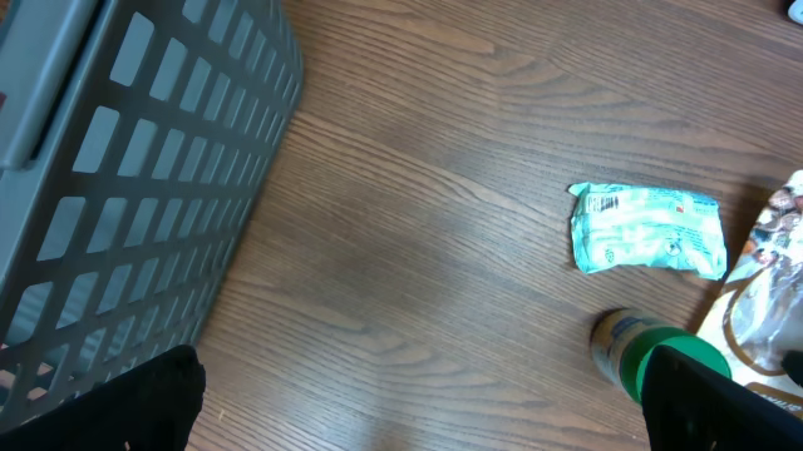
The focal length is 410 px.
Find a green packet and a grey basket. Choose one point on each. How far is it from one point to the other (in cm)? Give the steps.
Green packet: at (640, 224), depth ≈ 33.8 cm
Grey basket: at (148, 130), depth ≈ 17.5 cm
Difference across the image ≈ 31.1 cm
Depth difference = 33.8 - 17.5 = 16.3 cm
Total distance = √(difference across the image² + depth difference²) = √(31.1² + 16.3²) = 35.1 cm
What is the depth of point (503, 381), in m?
0.380
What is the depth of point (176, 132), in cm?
19.6
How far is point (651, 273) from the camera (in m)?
0.367
